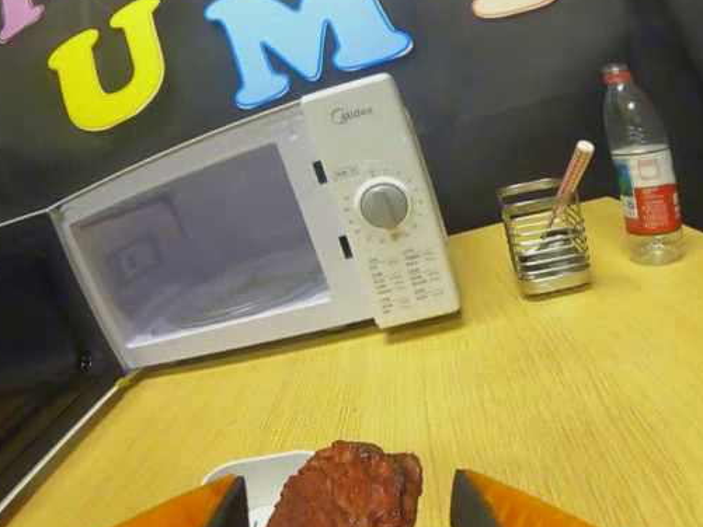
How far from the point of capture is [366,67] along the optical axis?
28.65 inches

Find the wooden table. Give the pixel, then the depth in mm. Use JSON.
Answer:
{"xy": [675, 409], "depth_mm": 191}

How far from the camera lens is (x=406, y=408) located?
0.294 meters

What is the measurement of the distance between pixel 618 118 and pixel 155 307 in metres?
0.572

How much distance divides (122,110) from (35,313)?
62.5cm

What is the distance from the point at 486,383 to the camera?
0.293 meters

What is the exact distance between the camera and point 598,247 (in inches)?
18.86

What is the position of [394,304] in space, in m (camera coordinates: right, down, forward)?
(0.039, 0.042, 0.408)

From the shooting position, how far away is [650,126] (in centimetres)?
35.2

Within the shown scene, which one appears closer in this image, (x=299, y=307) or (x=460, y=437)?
(x=460, y=437)

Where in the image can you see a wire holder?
[546, 237]

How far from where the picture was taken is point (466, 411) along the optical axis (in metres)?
0.269

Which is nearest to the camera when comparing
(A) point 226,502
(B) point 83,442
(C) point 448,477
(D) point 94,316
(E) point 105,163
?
(A) point 226,502

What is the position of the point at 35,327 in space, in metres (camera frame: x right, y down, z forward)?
(-0.317, 0.066, 0.378)

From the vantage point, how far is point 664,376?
22.4 centimetres

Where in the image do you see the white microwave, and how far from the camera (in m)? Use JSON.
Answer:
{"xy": [386, 201], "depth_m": 0.371}

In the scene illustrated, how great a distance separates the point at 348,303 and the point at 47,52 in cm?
101.6

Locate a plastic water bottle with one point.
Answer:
(643, 173)

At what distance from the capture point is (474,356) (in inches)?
13.19

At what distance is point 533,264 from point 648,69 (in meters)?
0.536

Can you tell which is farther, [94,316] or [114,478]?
[94,316]
